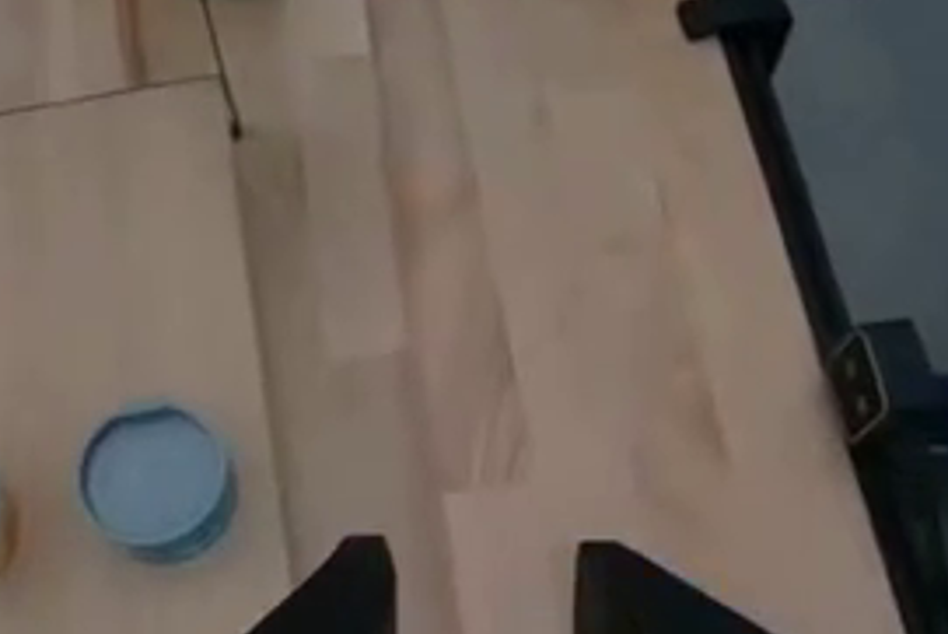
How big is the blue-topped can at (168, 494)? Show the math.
True span ≈ 7.1 cm
Edges: (101, 427), (215, 541)
Apparent span = √((215 − 101)² + (541 − 427)²) = 161 px
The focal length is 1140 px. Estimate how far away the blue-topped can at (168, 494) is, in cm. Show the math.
Distance = focal length × true span / apparent span = 1140 × 7.1 / 161 = 50.3 cm
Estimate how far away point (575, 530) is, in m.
0.54
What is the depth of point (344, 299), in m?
0.60
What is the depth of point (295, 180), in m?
0.63
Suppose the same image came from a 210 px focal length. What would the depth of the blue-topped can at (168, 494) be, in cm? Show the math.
Distance = focal length × true span / apparent span = 210 × 7.1 / 161 = 9.3 cm
